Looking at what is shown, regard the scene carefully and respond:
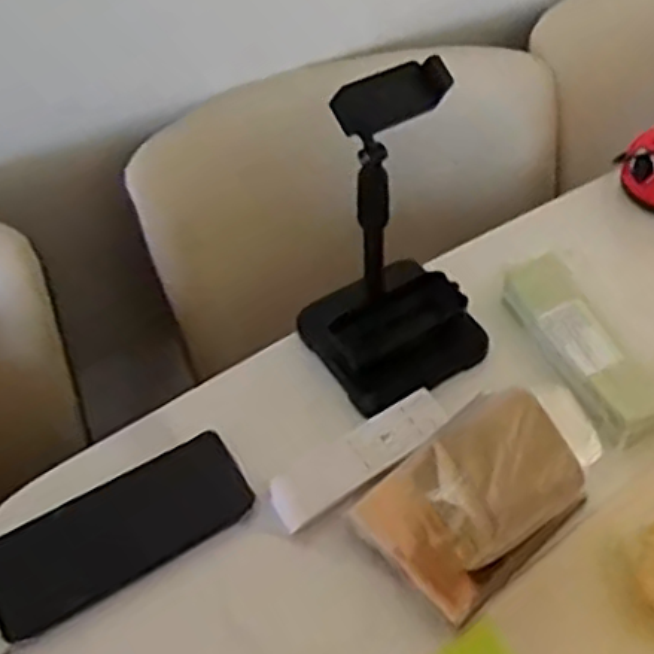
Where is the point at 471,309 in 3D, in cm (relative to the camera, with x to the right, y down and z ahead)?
(12.0, -1.5, 69.7)

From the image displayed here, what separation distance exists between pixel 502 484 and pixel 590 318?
20.7 cm

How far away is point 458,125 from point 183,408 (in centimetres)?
33.0

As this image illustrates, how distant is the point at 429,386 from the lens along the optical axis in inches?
27.20

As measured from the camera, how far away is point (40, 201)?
32.66 inches

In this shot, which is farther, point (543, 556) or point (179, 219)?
point (179, 219)

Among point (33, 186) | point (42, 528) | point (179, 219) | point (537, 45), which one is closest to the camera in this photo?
point (42, 528)

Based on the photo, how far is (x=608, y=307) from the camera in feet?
2.37

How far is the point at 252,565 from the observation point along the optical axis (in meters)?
0.61

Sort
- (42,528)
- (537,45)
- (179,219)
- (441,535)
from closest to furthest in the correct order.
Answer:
(441,535) < (42,528) < (179,219) < (537,45)

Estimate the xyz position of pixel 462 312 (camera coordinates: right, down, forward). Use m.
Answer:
(0.112, -0.013, 0.692)

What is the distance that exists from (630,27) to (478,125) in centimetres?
29.5

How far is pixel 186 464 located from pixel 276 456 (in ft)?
0.25

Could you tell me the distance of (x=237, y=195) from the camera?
735mm

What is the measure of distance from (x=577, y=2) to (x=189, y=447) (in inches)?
25.27

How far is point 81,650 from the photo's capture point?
594mm

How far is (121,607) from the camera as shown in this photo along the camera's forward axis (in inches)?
23.86

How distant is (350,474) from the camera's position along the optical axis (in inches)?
24.89

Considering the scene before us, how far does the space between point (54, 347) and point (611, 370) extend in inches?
16.87

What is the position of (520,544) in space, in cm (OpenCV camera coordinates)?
(13.0, 14.0, 57.4)

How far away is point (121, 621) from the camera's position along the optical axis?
60.1cm

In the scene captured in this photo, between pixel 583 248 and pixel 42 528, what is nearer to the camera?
pixel 42 528
